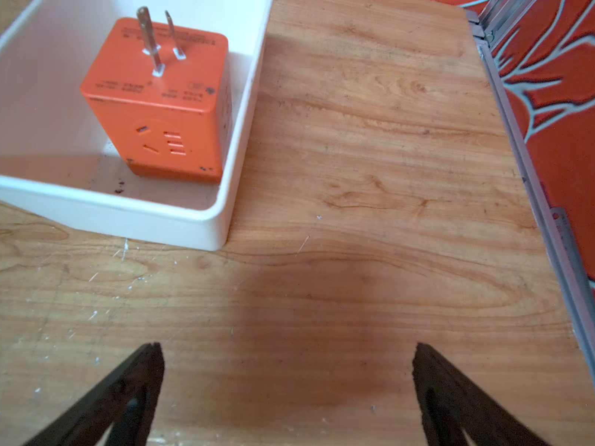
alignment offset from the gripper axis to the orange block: Left 6.3 cm; up 7.5 cm.
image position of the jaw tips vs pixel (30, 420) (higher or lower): Higher.
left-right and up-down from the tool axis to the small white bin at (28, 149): Left 12.9 cm; up 6.2 cm.
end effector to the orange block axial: 6.6 cm.
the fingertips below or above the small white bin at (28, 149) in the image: Below.
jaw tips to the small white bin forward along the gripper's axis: 5.8 cm.
